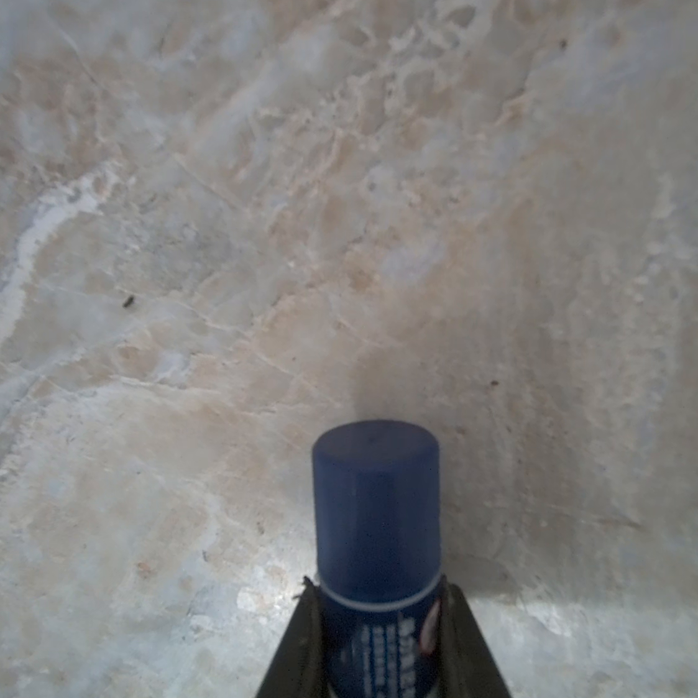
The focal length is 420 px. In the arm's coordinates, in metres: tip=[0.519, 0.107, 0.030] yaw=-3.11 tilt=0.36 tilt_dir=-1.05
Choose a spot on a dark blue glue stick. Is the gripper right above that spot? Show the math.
Dark blue glue stick: at (376, 461)
Spot straight below the gripper: (381, 613)
Gap right in the picture ≈ 0.001 m
Gap up in the picture ≈ 0.039 m
Picture right, in the arm's axes = (cos(yaw), sin(yaw)) = (cos(-3.11), sin(-3.11)) = (-1.000, -0.032)
Picture up, in the arm's axes = (-sin(yaw), cos(yaw)) = (0.032, -1.000)
Move = gap right × picture right + gap up × picture up = 0.001 × (-1.000, -0.032) + 0.039 × (0.032, -1.000) = (0.000, -0.039) m
New position = tip + move = (0.519, 0.107) + (0.000, -0.039) = (0.519, 0.068) m
Distance to move = √(0.000² + (-0.039)²) = 0.039 m
Lined up (within 0.02 m)? 0.039 ≥ 0.02, so no
